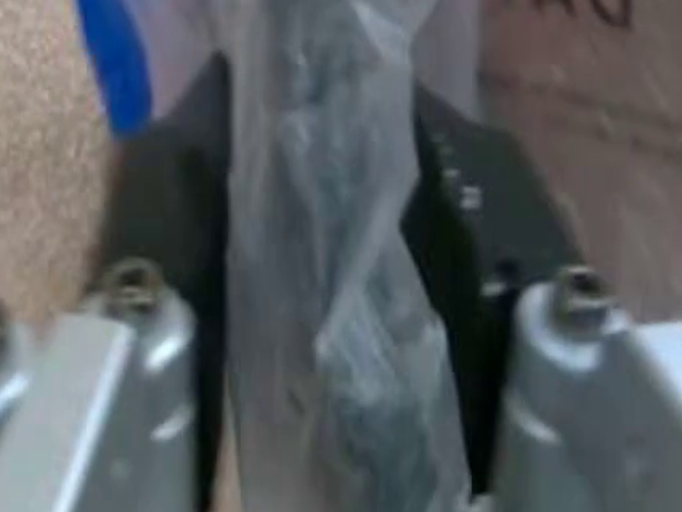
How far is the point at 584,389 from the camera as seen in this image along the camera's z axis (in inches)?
3.34

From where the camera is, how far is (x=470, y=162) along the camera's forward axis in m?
0.11

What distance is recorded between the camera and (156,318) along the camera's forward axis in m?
0.08

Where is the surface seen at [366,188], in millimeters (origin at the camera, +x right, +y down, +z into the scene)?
(3, -7, 104)

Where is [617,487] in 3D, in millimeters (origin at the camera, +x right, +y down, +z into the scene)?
(27, 17, 83)

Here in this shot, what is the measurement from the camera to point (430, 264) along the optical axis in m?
0.10

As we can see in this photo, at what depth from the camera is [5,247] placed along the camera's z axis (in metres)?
0.29

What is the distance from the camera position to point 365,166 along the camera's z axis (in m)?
0.10

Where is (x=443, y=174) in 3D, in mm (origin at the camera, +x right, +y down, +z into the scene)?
(13, -8, 104)

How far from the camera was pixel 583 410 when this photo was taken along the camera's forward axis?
0.09m

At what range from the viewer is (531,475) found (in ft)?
0.29

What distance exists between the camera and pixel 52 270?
301 millimetres

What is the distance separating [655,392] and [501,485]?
0.02 metres
